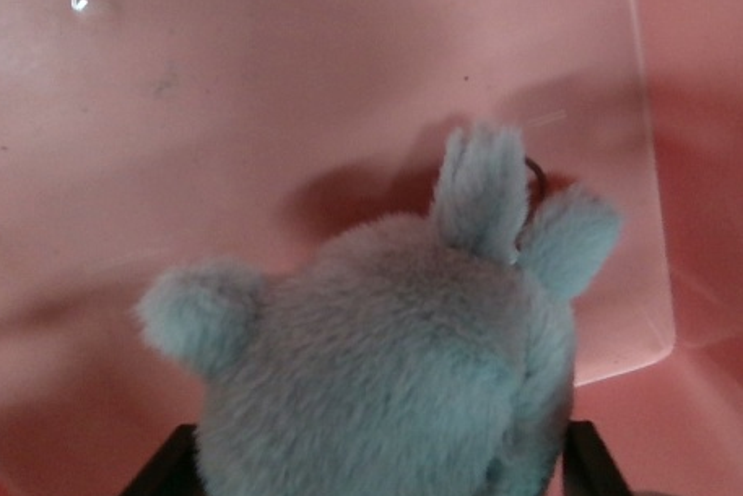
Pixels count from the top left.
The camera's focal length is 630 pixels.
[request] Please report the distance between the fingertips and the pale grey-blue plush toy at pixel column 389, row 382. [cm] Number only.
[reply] 6
